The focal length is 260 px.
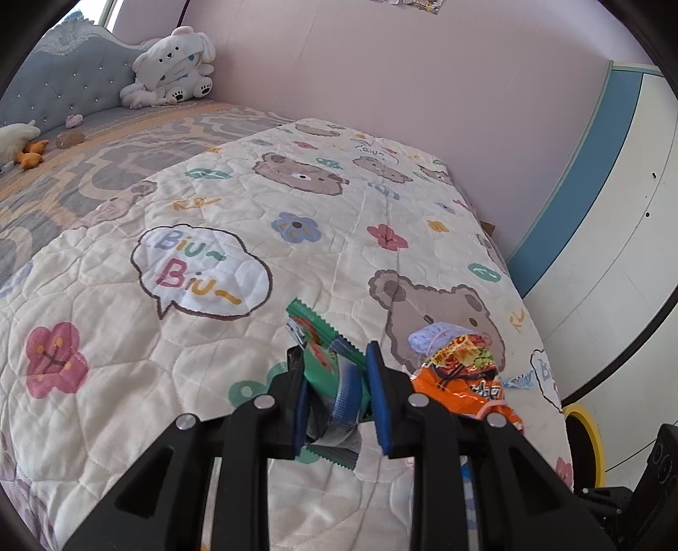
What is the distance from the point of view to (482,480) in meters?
0.051

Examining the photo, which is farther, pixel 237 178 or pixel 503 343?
pixel 237 178

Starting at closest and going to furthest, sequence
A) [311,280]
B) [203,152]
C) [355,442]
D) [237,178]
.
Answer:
[355,442]
[311,280]
[237,178]
[203,152]

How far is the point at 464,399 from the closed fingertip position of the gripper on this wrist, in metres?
0.126

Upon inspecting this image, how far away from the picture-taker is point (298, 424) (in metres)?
0.074

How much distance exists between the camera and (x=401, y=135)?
1.323 metres

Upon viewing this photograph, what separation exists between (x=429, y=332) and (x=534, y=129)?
5.426ft

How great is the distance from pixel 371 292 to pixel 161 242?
0.284m

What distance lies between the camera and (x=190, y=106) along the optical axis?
109.1 cm

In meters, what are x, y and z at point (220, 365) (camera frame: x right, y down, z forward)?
(-0.103, 0.067, 0.202)

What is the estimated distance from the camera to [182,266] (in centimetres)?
26.1

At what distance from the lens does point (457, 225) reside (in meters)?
0.672

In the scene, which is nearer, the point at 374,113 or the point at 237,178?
the point at 237,178

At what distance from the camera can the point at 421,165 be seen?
47.59 inches

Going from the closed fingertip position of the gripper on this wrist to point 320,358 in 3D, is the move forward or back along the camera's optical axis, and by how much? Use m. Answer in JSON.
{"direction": "back", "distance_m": 0.025}

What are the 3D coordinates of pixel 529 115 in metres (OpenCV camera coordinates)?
(1.138, -1.033, 0.969)

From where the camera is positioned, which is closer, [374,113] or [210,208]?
[210,208]

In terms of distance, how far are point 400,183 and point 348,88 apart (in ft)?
3.040

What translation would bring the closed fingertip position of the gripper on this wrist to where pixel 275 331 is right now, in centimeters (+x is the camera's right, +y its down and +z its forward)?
(-6.3, 0.8, 12.2)

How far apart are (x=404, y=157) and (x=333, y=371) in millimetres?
1347

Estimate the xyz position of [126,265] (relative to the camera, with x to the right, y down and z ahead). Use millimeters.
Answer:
(-245, -26, 224)

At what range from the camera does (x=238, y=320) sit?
0.800 ft

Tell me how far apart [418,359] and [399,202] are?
48.8 centimetres

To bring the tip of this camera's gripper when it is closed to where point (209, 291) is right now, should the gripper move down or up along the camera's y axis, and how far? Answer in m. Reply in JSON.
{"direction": "up", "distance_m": 0.031}

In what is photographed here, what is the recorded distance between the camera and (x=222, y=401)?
179 millimetres

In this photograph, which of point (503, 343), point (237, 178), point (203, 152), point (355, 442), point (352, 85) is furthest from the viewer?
point (352, 85)

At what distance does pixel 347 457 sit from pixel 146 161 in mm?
741
